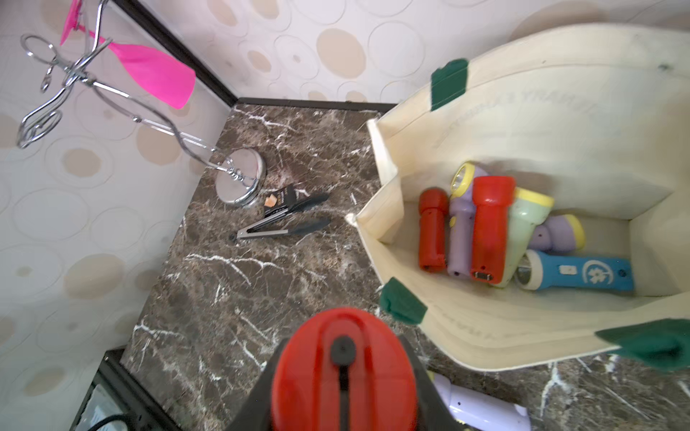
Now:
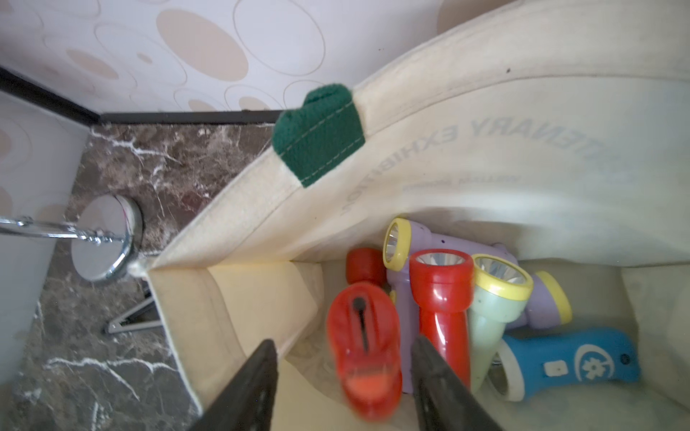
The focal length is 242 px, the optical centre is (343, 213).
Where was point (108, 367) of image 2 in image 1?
[230, 262]
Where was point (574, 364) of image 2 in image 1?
[582, 270]
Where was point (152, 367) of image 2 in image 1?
[262, 265]
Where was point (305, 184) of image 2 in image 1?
[431, 109]
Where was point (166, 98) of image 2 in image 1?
[294, 88]
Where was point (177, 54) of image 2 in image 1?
[320, 57]
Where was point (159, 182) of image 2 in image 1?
[280, 144]
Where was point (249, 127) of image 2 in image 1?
[352, 112]
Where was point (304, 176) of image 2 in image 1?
[433, 103]
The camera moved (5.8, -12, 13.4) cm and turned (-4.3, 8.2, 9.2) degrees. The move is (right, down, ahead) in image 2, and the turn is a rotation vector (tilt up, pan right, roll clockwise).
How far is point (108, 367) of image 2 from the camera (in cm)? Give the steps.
Match in image 1: (230, 262)
Lens distortion: small, but non-square pixels can throw off triangulation
Depth ~ 38.8 cm
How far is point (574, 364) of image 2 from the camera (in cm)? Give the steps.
Match in image 1: (582, 270)
Lens distortion: small, but non-square pixels can throw off triangulation
Depth ~ 20.0 cm
